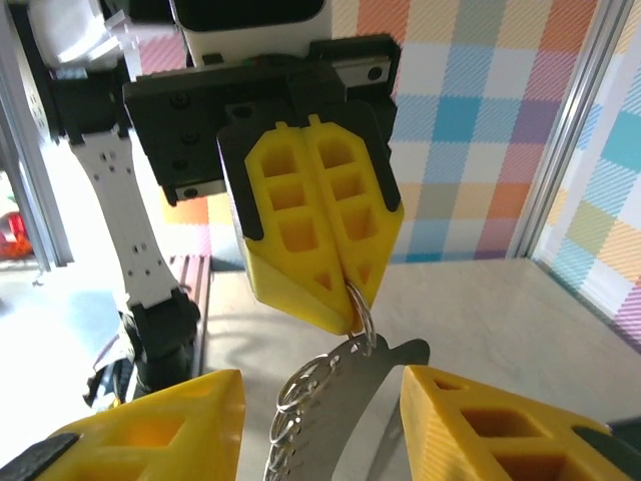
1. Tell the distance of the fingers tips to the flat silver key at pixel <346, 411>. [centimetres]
4.0 centimetres
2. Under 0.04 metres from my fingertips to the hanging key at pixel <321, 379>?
yes
